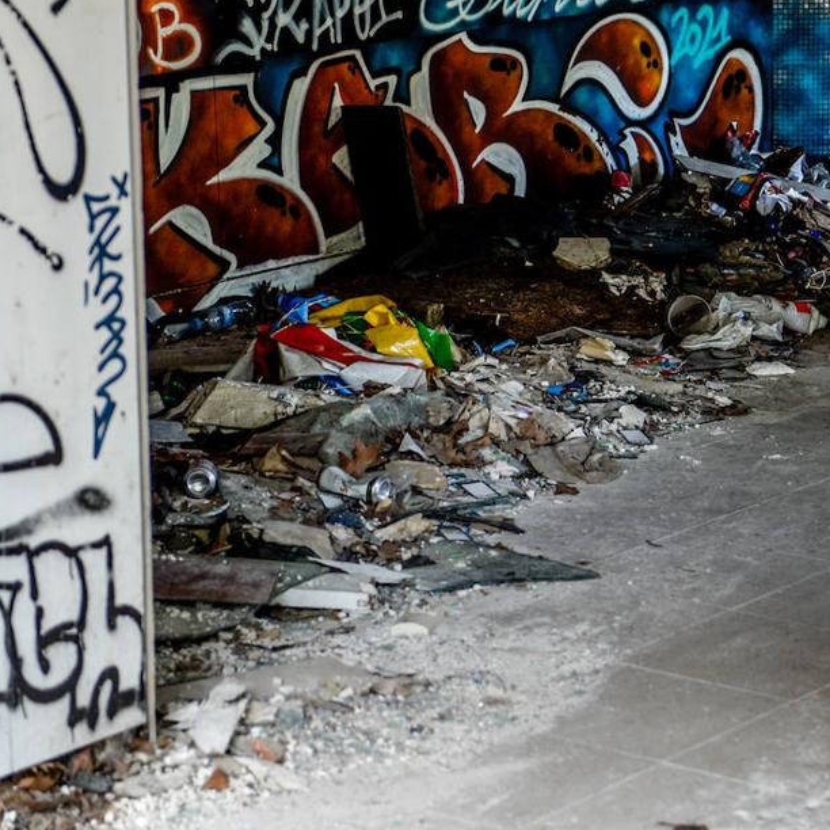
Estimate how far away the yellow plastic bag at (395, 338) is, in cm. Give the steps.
Edge pixels: (366, 337), (431, 357)
Real size ≈ 32.4 cm
Size in the image = sqrt((431 - 366)^2 + (357 - 337)^2) = 68 px
Focal length ≈ 2090 px
Distance = focal length * real size / size in the image = 2090 * 32.4 / 68 = 995.8 cm
